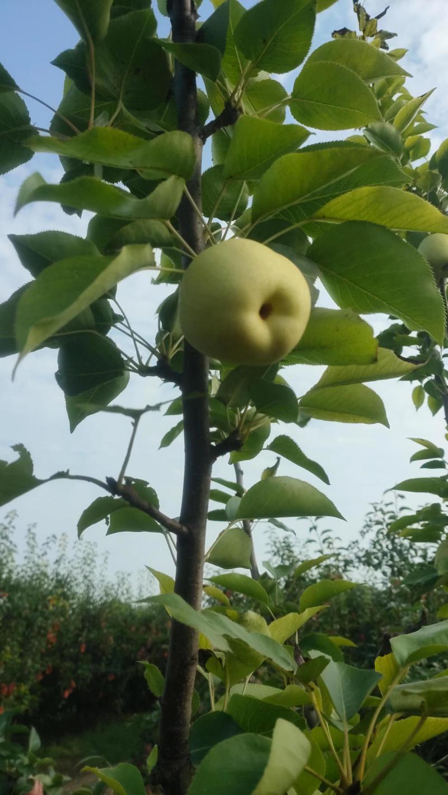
Question: Checking: how far is the green leaf at column 126, row 151 from my camera right now in cm?
Answer: 49.4

Question: Depth check: is the yellow-green pear at column 244, row 303 in front of the spot at column 280, row 24 from the camera's point of view? Yes or no?
Answer: Yes.

Question: Is distance camera to the spot at column 189, row 523 smaller than 100 cm? Yes or no?
Answer: Yes.

Question: The green leaf at column 126, row 151 from the spot at column 189, row 523, distance in cm?
Answer: 24.8

Question: Give the depth of the spot at column 344, row 676 relative to the camera. Measure in cm.
Answer: 60.1

Question: Could you work out the distance between the spot at column 31, row 302 and the yellow-green pear at column 244, row 303 in cm?
Answer: 12.1

Question: How far is the spot at column 344, row 676 located from the spot at column 280, row 24 in cm?
Answer: 47.9

Question: For this image, determine the depth of the spot at column 31, row 302. Measure in cm.
Answer: 44.3

